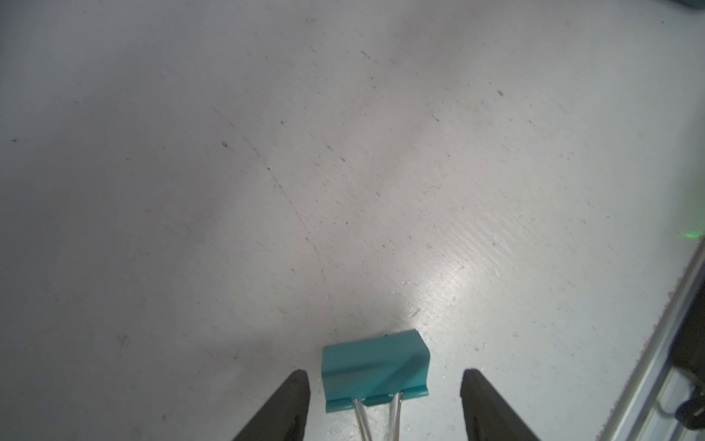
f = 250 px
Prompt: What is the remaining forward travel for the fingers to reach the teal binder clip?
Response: 9 mm.

